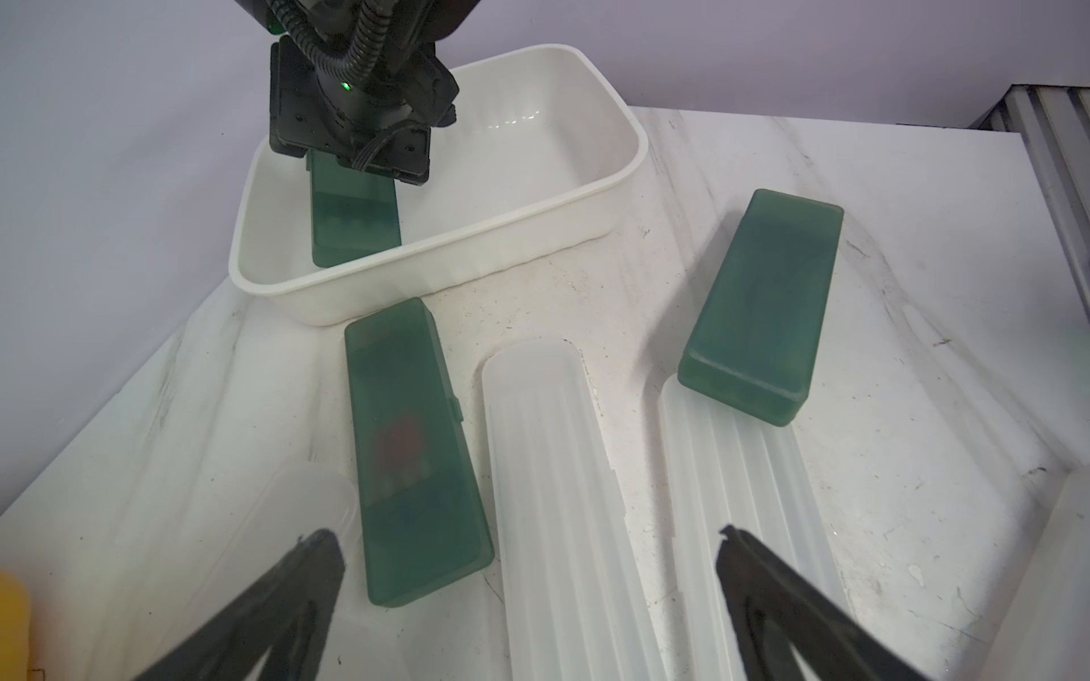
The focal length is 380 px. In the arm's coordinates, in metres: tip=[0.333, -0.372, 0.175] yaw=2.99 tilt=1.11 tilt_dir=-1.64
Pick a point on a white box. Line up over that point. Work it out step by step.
White box: pixel (518, 234)
Where the gripper would land: (581, 597)
Error right in the picture ~ -0.032 m
Error up in the picture ~ 0.233 m
Picture right, in the arm's axes = (cos(yaw), sin(yaw)) = (cos(2.99), sin(2.99)) = (-0.989, 0.151)
Picture up, in the arm's axes = (-sin(yaw), cos(yaw)) = (-0.151, -0.989)
Move = error right * picture right + error up * picture up = -0.032 * (-0.989, 0.151) + 0.233 * (-0.151, -0.989) = (-0.004, -0.235) m
New position = tip + move = (0.333, -0.372) + (-0.004, -0.235) = (0.329, -0.607) m
Length of the move = sqrt((-0.004)**2 + (-0.235)**2) = 0.235 m
Lined up already (within 0.02 m)? 0.235 >= 0.02, so no
